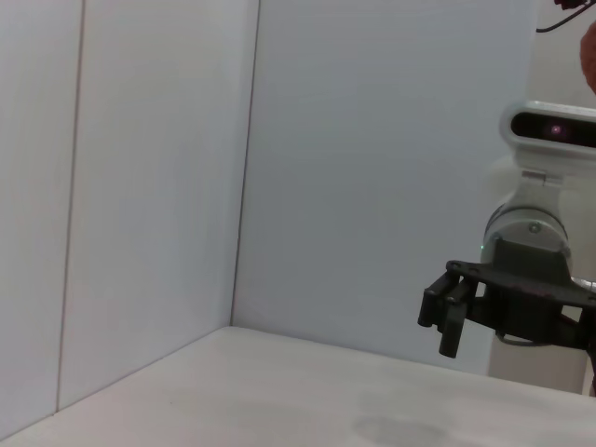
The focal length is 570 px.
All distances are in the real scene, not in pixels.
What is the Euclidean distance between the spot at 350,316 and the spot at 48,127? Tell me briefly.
Around 0.509 m, point to point.
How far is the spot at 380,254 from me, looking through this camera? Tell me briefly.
0.821 m.
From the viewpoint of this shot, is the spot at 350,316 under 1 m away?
Yep
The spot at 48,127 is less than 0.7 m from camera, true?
Yep
